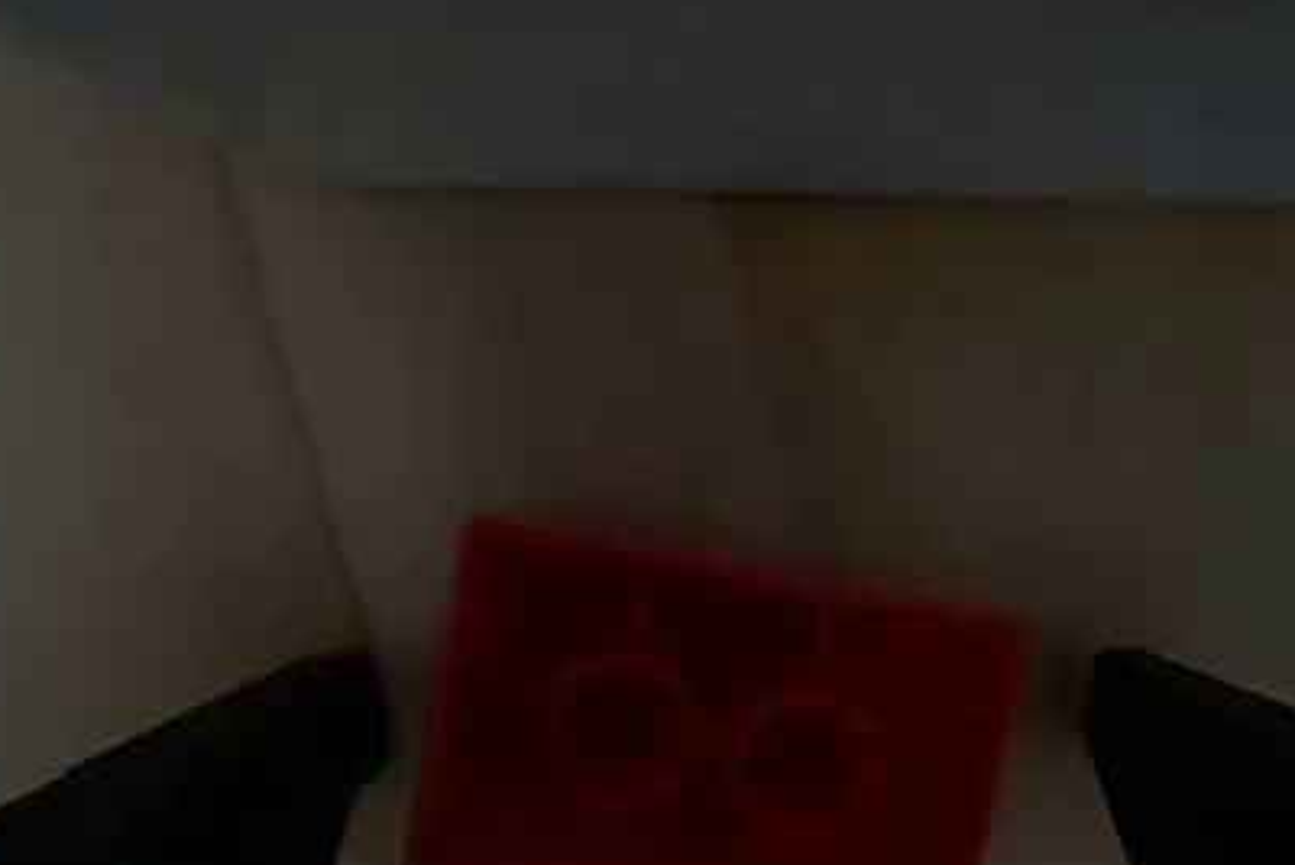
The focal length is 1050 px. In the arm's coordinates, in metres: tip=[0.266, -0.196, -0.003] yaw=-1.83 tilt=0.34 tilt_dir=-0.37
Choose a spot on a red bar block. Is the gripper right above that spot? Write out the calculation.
Red bar block: at (726, 724)
Where the gripper would land: (732, 705)
Error right in the picture ≈ -0.003 m
Error up in the picture ≈ 0.002 m
Picture right, in the arm's axes = (cos(yaw), sin(yaw)) = (cos(-1.83), sin(-1.83)) = (-0.256, -0.967)
Picture up, in the arm's axes = (-sin(yaw), cos(yaw)) = (0.967, -0.256)
Move = error right × picture right + error up × picture up = -0.003 × (-0.256, -0.967) + 0.002 × (0.967, -0.256) = (0.003, 0.002) m
New position = tip + move = (0.266, -0.196) + (0.003, 0.002) = (0.269, -0.194) m
Distance to move = √(0.003² + 0.002²) = 0.004 m
Lined up (within 0.02 m)? 0.004 < 0.02, so yes
